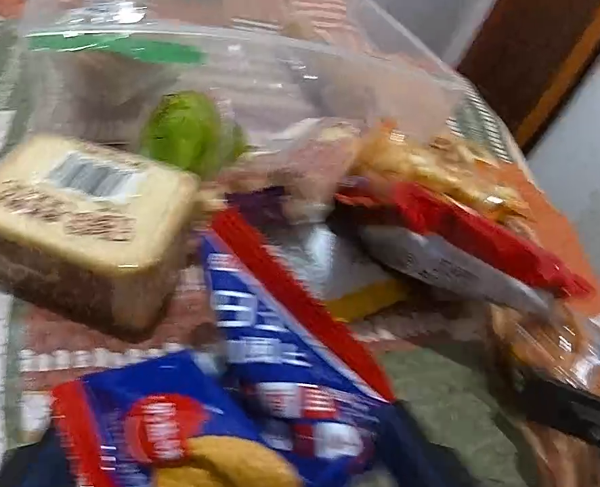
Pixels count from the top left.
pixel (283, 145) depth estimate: 6.8 in
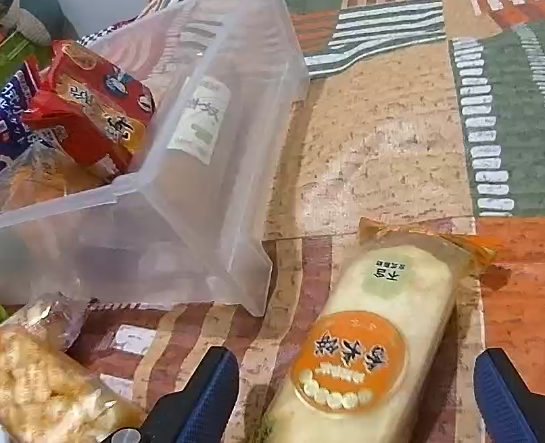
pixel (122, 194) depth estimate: 4.4 in
